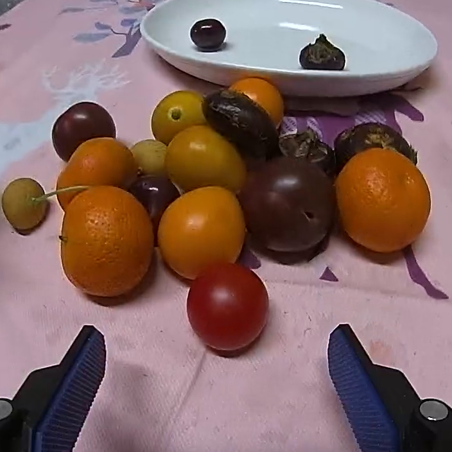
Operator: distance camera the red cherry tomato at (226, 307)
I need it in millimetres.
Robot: Roughly 132 millimetres from the viewpoint.
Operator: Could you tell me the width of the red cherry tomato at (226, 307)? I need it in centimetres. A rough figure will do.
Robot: The red cherry tomato at (226, 307): about 3 centimetres.
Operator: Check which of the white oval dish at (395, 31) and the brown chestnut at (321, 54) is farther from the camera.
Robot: My answer is the white oval dish.
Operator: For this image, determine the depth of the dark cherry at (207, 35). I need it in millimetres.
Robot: That's 299 millimetres.
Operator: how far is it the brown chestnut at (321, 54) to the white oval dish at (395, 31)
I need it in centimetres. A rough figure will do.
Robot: My estimate is 13 centimetres.
